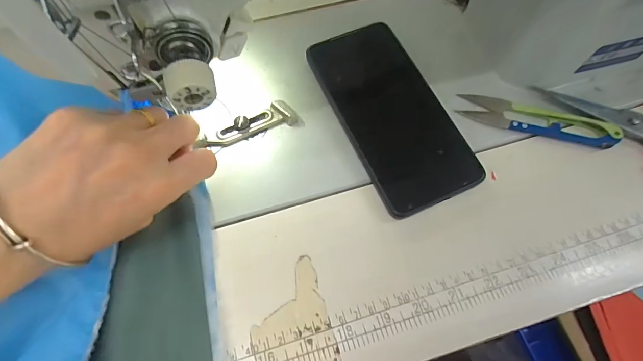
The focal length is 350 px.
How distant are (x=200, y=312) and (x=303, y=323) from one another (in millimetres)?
65

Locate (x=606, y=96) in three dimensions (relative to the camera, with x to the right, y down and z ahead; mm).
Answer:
(232, -69, 282)

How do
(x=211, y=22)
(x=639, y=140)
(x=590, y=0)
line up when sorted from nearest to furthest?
(x=211, y=22) < (x=590, y=0) < (x=639, y=140)

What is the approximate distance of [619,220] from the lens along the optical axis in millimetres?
250

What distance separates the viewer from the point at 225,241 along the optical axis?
24.5cm

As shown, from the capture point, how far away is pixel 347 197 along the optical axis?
10.03 inches

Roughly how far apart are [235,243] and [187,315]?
54 millimetres

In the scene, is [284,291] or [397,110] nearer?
[284,291]

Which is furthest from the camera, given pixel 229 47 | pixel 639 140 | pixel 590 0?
pixel 639 140

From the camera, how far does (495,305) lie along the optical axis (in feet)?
0.75

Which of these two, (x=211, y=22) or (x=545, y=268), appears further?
(x=545, y=268)

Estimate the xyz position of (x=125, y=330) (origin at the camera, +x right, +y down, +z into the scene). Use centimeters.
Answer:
(-11.7, 8.9, 20.6)

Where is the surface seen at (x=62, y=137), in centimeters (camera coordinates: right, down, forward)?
(-13.2, -2.2, 17.7)

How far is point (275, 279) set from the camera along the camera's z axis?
9.31 inches

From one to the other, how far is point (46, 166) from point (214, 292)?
118 millimetres

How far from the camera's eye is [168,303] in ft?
0.70

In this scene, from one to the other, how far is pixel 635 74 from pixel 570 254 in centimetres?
17.4

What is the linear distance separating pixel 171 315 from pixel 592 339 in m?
0.48

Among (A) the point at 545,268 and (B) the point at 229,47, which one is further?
(A) the point at 545,268

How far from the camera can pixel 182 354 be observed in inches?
8.18

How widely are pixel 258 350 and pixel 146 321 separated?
70mm

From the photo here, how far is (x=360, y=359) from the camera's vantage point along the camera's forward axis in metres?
0.22

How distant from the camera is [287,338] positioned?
8.73 inches
